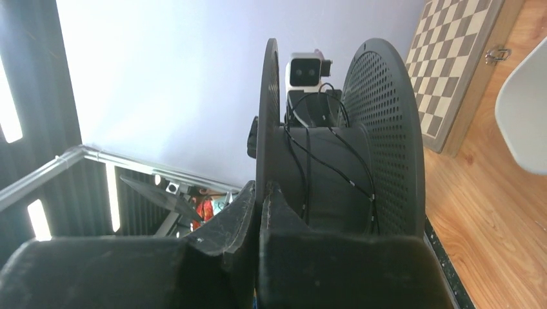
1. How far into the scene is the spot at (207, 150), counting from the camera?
approximately 89.1 centimeters
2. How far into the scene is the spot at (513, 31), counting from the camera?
approximately 35.1 centimeters
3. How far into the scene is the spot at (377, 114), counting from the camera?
approximately 17.9 centimeters
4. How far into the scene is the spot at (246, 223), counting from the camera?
approximately 8.7 centimeters
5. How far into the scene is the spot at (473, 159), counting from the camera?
approximately 36.5 centimeters
